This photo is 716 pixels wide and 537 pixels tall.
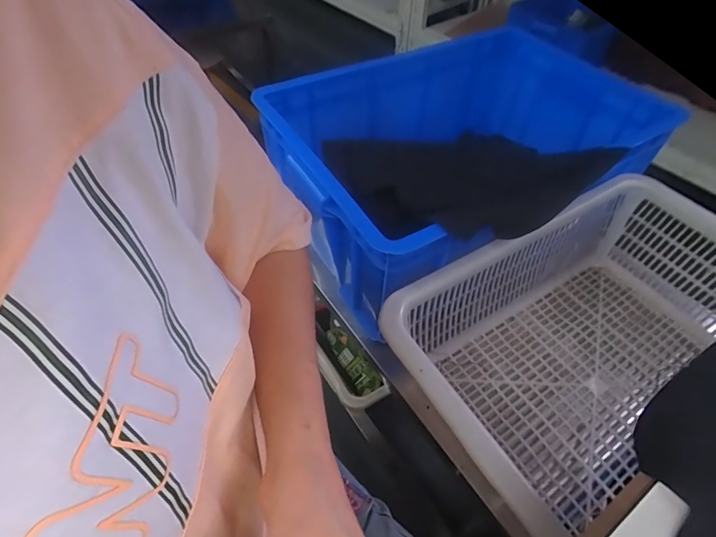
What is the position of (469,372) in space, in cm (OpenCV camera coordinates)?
(14.4, 13.5, 51.6)

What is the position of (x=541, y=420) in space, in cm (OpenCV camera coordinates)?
(22.1, 18.3, 48.1)

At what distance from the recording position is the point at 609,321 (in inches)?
22.92

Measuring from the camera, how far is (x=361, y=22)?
7.634ft

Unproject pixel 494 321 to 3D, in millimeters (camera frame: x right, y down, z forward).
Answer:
(193, 75, 565)

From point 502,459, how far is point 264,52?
4.879 ft

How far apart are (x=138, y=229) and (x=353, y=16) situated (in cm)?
258.3

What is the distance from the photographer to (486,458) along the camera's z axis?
32.7cm

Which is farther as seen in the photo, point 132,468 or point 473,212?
point 473,212

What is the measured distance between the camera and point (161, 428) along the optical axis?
16.4 cm

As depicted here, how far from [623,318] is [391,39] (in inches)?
80.74

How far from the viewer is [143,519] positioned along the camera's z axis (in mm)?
153

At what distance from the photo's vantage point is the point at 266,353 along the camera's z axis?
259 mm

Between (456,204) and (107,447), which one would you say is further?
(456,204)

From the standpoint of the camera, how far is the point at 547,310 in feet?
1.934

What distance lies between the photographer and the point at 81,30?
0.470 ft

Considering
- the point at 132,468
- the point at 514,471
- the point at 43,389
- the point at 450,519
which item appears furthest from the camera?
the point at 450,519

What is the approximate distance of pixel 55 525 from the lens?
0.126 metres

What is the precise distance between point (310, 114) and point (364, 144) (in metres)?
0.151

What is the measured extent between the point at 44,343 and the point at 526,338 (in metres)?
0.549

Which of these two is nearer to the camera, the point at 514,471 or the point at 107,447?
the point at 107,447

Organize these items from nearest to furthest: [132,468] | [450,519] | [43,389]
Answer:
[43,389] < [132,468] < [450,519]

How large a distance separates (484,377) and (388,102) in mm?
429
